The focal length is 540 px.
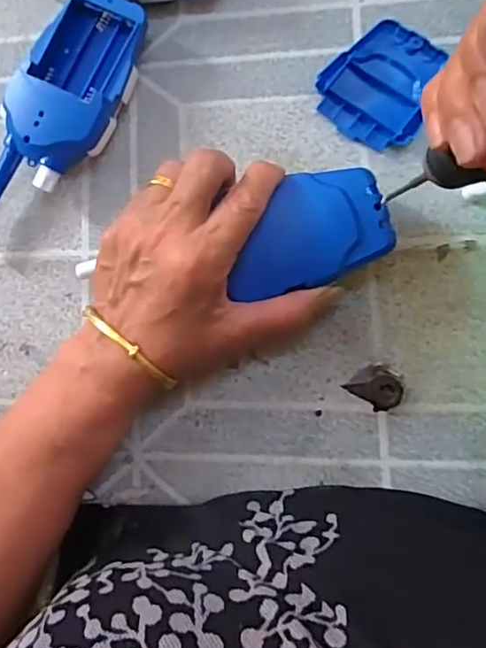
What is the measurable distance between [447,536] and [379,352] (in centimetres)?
9.1

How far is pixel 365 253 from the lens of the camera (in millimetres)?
282

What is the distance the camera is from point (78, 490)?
29.5cm

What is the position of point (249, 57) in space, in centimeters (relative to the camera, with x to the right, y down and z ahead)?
(0.4, -16.2, 31.0)

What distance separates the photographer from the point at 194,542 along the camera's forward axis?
0.293m

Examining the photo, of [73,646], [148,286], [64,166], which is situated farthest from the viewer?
[64,166]

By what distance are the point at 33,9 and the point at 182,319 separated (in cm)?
23.0

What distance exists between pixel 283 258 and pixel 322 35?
141 millimetres

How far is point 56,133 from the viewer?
11.20 inches

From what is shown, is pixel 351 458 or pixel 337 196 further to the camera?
pixel 351 458

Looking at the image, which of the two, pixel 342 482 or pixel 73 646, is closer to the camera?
pixel 73 646

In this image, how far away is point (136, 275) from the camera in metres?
0.261

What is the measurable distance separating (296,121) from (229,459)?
197mm

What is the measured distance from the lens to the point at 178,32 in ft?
1.012

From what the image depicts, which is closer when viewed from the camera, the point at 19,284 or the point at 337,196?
the point at 337,196

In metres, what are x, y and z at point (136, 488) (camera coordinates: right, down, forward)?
(-0.062, 0.091, 0.320)

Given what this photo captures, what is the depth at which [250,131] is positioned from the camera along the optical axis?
31.3cm

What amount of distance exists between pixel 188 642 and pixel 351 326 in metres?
0.173

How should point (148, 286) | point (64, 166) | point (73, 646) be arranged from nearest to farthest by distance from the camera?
point (73, 646) < point (148, 286) < point (64, 166)

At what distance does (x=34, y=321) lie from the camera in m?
0.320

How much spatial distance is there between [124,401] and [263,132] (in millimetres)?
172

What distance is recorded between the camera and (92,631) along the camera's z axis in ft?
0.705

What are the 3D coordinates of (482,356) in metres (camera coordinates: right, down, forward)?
(0.125, 0.014, 0.317)
